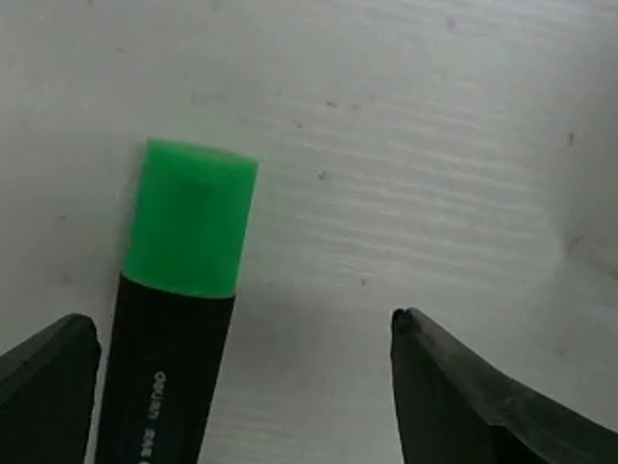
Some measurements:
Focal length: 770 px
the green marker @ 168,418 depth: 18 cm
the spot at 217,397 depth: 19 cm
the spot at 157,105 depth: 18 cm
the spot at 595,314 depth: 19 cm
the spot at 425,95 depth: 18 cm
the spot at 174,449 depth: 18 cm
